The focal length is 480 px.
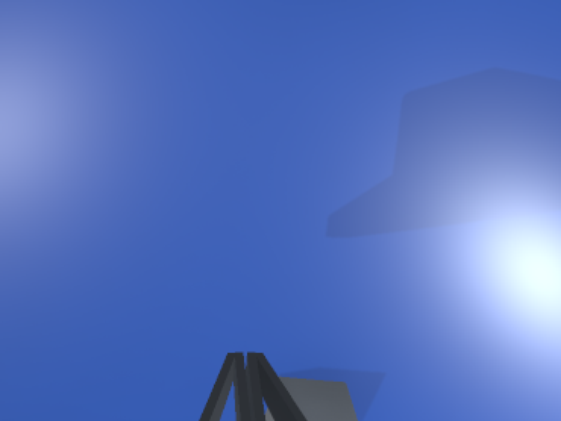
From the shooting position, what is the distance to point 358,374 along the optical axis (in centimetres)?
19.4

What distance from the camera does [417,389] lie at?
0.667ft

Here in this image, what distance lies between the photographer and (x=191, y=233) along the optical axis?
160 mm

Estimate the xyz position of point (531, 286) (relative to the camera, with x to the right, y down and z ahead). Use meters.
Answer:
(0.109, 0.032, 0.189)

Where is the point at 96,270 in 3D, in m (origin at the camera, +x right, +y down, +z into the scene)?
(-0.065, 0.021, 0.161)

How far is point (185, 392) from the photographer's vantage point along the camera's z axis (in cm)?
18.8

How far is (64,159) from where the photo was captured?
0.144 metres

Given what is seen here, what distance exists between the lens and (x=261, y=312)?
0.577ft

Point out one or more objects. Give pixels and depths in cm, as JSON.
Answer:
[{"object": "cube", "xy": [323, 412], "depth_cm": 17.3}]

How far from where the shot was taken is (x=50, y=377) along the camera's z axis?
0.583ft

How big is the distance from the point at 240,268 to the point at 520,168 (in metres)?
0.110

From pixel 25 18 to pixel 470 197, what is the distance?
0.531 ft

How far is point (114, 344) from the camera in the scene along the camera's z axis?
17.4cm
